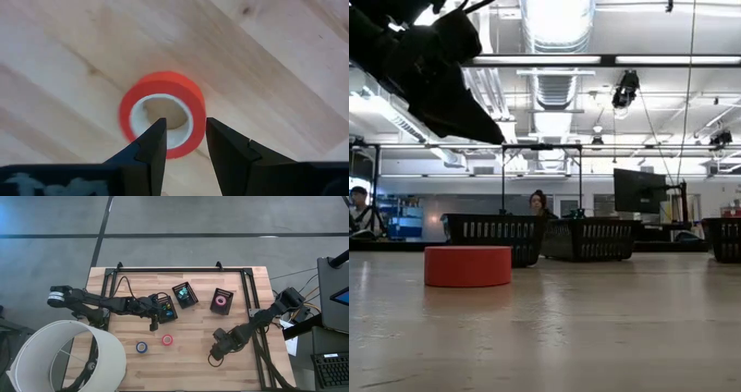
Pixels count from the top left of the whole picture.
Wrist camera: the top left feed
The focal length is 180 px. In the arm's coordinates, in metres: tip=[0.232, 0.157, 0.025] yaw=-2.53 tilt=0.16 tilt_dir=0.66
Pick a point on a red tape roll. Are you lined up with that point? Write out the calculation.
Red tape roll: pixel (162, 113)
Where the gripper would land: (192, 118)
Error right in the image ≈ -0.026 m
Error up in the image ≈ -0.010 m (measured in the arm's xy plane; from this camera angle, the point appears above the landing spot)
Image right, in the arm's axes = (cos(yaw), sin(yaw)) = (cos(-2.53), sin(-2.53)) = (-0.819, -0.574)
Image up, in the arm's axes = (-sin(yaw), cos(yaw)) = (0.574, -0.819)
Move = error right × image right + error up × image up = -0.026 × (-0.819, -0.574) + (-0.010) × (0.574, -0.819) = (0.016, 0.023) m
Goal = tip + move = (0.232, 0.157) + (0.016, 0.023) = (0.248, 0.180) m
Distance to move = √(0.016² + 0.023²) = 0.028 m
Lined up (within 0.02 m)? 0.028 ≥ 0.02, so no
